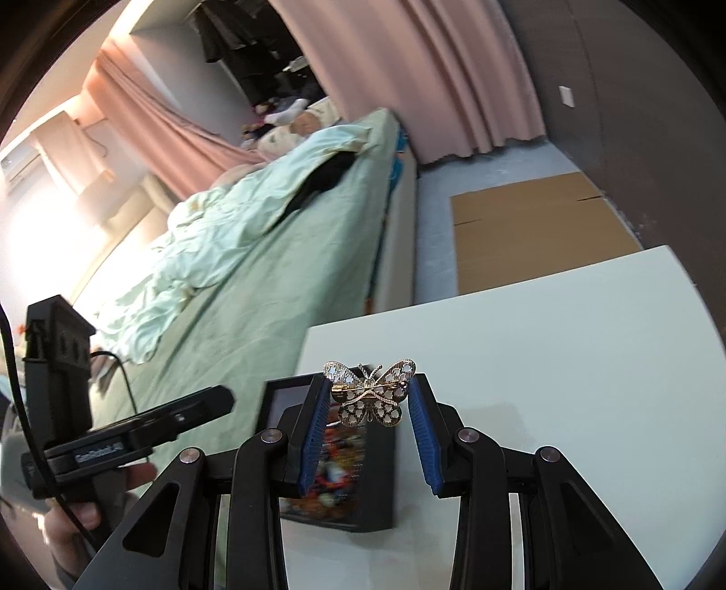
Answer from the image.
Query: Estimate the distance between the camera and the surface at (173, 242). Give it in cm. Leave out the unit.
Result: 109.8
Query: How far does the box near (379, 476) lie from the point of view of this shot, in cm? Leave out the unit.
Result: 16.2
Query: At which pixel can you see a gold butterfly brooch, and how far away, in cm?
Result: (370, 392), 11.9 centimetres
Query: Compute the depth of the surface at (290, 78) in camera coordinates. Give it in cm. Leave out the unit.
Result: 169.9
